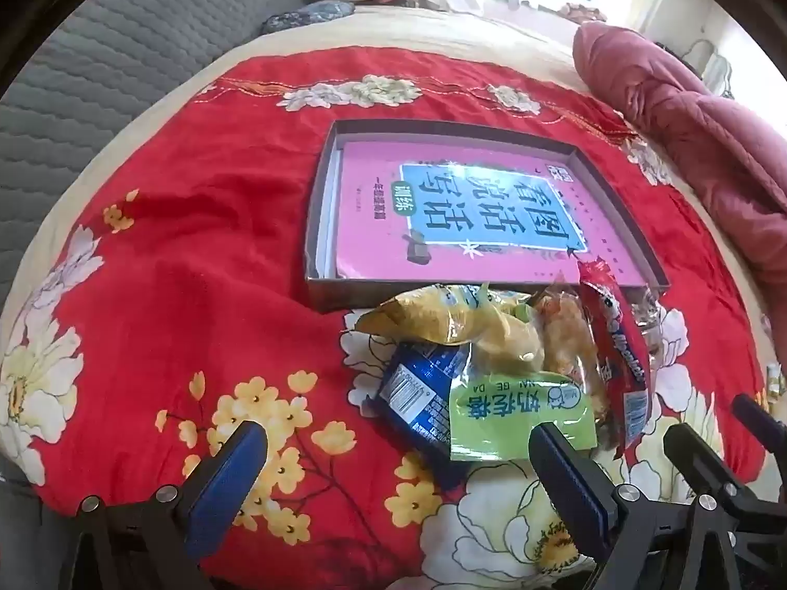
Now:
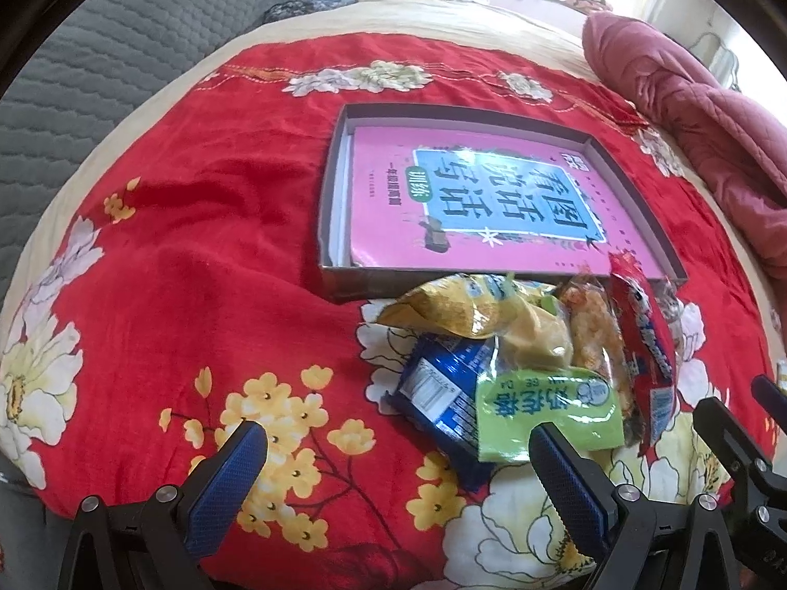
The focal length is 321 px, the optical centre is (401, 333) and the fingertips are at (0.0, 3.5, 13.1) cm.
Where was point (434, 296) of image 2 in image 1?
[408, 306]
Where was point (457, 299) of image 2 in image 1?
[431, 308]
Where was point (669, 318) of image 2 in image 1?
[647, 324]
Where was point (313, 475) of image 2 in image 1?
[297, 472]
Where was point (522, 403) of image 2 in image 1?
[494, 406]
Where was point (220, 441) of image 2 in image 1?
[213, 441]
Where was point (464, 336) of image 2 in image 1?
[439, 343]
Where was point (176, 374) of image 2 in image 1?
[172, 378]
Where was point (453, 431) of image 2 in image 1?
[428, 432]
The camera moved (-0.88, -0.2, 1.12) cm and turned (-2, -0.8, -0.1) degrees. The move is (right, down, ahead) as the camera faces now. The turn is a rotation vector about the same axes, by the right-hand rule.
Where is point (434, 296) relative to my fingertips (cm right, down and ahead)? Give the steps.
In image 1: (408, 306)
Lens distortion: small
Without the rotation = (408, 306) rotated by (2, 0.8, 0.1) degrees = (413, 295)
Disparity in x = 413 − 434 = -21 px
Pixels from centre = 413 − 401 = 12 px
Depth = (focal length × move right − pixels from centre × move ahead) ÷ disparity = (321 × (-0.88) − 12 × 1.12) ÷ (-21) = (-282.48 − 13.44) ÷ (-21) = -295.92 ÷ (-21) = 14.1 cm
Right of the camera = (x − centre x) × depth ÷ focal length = (434 − 401) × 14.1 ÷ 321 = 1.4 cm
Down from the camera = (y − centre y) × depth ÷ focal length = (296 − 333) × 14.1 ÷ 321 = -1.6 cm
Offset = (right, down, depth) − fingertips = (1.4, -1.6, 14.1) − (0.0, 3.5, 13.1) = (1.4, -5.1, 1.0) cm
Is that point where the fingertips would close? no
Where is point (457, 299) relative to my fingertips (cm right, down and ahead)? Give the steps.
In image 1: (431, 308)
Lens distortion: small
Without the rotation = (431, 308) rotated by (2, 0.8, 0.1) degrees = (436, 297)
Disparity in x = 436 − 457 = -21 px
Pixels from centre = 436 − 401 = 35 px
Depth = (focal length × move right − pixels from centre × move ahead) ÷ disparity = (321 × (-0.88) − 35 × 1.12) ÷ (-21) = (-282.48 − 39.2) ÷ (-21) = -321.68 ÷ (-21) = 15.3 cm
Right of the camera = (x − centre x) × depth ÷ focal length = (457 − 401) × 15.3 ÷ 321 = 2.7 cm
Down from the camera = (y − centre y) × depth ÷ focal length = (299 − 333) × 15.3 ÷ 321 = -1.6 cm
Offset = (right, down, depth) − fingertips = (2.7, -1.6, 15.3) − (0.0, 3.5, 13.1) = (2.7, -5.1, 2.2) cm
Is that point where the fingertips would close? no
